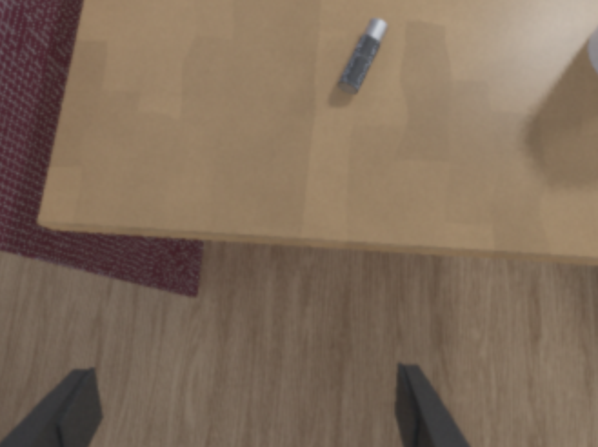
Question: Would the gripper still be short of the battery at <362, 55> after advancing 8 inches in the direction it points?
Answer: yep

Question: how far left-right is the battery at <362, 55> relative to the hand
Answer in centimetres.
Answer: My estimate is 6.7 centimetres right.

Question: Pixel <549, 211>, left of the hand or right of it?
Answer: Should be right.

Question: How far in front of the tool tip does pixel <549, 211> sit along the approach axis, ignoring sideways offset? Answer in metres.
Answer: Looks like 0.264 metres.

